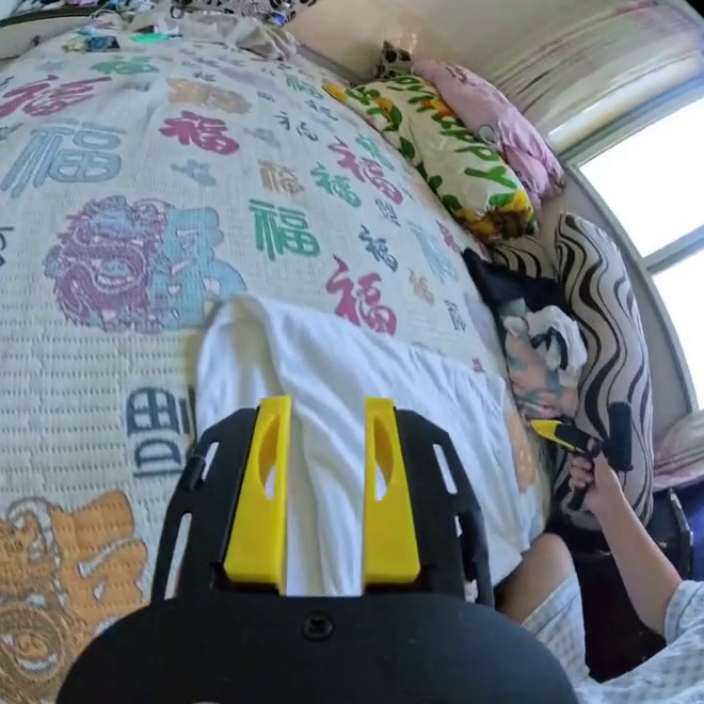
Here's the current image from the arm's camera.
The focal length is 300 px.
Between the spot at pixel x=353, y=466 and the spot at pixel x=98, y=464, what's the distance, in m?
Around 0.212 m
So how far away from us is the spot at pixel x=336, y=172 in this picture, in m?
Around 0.537 m
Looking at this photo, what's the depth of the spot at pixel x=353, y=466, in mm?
Around 263 mm
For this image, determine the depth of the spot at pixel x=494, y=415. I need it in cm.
Around 52.4 cm
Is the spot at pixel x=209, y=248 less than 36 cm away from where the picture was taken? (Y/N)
Y
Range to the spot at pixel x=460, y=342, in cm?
Around 54.6 cm
